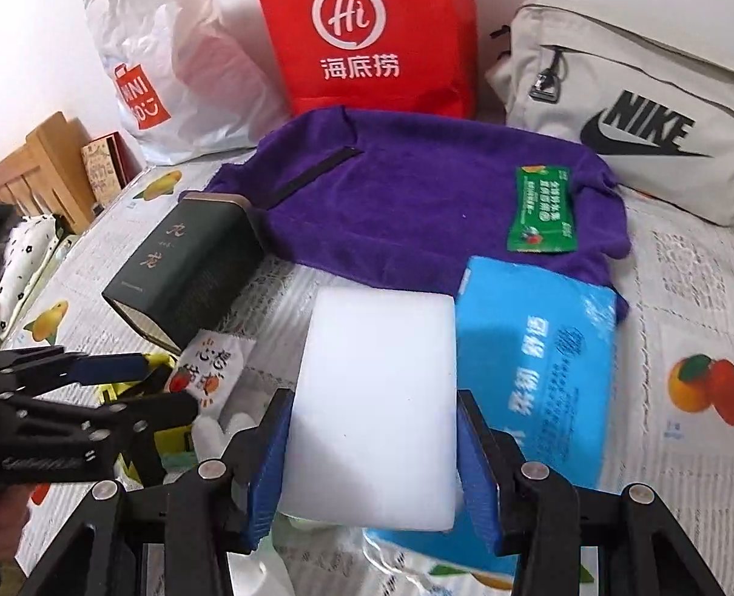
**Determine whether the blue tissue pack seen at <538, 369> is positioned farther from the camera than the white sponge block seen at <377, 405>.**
Yep

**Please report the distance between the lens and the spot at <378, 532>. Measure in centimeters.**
12.3 centimeters

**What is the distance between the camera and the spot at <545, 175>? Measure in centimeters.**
31.0 centimeters

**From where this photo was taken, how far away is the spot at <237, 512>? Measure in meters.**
0.067 meters

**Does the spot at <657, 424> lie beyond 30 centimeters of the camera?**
Nope

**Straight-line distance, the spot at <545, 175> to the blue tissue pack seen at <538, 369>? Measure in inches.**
9.3 inches

